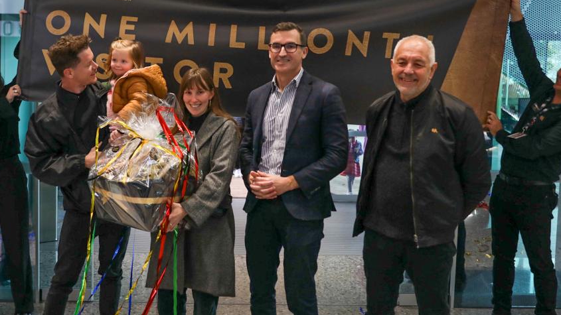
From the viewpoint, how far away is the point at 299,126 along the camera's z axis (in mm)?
2764

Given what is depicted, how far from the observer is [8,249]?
11.8 ft

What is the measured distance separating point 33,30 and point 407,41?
6.78ft

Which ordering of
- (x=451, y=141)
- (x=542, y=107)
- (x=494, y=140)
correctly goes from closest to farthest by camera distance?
(x=451, y=141)
(x=542, y=107)
(x=494, y=140)

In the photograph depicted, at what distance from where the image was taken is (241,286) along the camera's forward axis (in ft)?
13.9

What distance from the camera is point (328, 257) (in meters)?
4.52

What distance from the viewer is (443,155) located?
2529 millimetres

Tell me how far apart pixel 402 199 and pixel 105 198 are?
1243 mm

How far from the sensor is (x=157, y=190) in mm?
2470

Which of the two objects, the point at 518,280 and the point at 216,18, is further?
the point at 518,280

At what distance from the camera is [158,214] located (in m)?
2.54

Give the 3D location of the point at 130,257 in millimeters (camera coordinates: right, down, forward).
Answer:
(-1097, 733, 4440)

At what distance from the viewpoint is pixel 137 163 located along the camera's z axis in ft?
8.03

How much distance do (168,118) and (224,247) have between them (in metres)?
0.65

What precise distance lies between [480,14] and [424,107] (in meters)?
1.14

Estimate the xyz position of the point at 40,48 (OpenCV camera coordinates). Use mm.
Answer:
(-1325, -602, 3356)

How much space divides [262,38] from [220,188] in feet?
3.62

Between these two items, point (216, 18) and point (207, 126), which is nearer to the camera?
point (207, 126)

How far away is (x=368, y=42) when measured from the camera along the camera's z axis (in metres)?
3.47

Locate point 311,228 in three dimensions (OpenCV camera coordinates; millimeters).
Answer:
(140, 326, 2800)

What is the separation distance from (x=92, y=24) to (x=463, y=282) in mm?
2906

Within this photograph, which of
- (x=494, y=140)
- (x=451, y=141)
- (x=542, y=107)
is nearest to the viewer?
(x=451, y=141)
